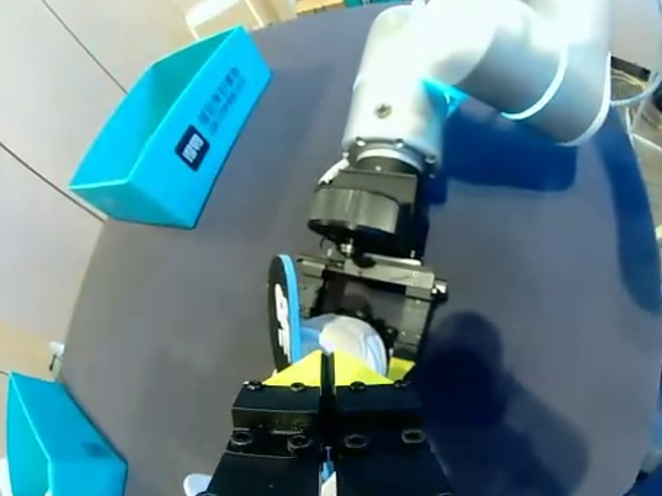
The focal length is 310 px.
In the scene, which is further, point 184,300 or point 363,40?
point 363,40

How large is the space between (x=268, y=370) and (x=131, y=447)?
29.1 cm

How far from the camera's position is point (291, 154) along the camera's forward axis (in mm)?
438

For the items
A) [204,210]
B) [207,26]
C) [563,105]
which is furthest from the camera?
[207,26]

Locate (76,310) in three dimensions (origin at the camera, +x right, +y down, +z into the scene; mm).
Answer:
(-555, 145, 492)

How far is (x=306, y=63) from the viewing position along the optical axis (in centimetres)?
54.5

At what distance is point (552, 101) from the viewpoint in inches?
6.55

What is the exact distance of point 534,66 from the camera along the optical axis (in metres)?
0.151

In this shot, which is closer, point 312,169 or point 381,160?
point 381,160

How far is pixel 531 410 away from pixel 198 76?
60.3 centimetres

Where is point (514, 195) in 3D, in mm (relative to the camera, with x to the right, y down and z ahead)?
(207, -57, 300)

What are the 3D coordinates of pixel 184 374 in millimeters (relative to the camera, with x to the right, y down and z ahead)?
(-192, 168, 347)

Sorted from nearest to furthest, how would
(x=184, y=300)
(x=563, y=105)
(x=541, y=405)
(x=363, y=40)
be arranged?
1. (x=563, y=105)
2. (x=541, y=405)
3. (x=184, y=300)
4. (x=363, y=40)

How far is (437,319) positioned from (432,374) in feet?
0.178

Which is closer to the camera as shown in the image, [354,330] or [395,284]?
[354,330]

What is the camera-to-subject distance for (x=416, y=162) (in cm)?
24.3

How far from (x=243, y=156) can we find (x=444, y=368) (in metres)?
0.422

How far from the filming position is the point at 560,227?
0.875 ft

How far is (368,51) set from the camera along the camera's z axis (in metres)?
0.267

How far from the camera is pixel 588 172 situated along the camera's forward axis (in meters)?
0.273

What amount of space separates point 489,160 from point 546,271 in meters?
0.150

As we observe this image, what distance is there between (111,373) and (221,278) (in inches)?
11.20

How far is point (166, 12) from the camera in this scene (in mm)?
1511
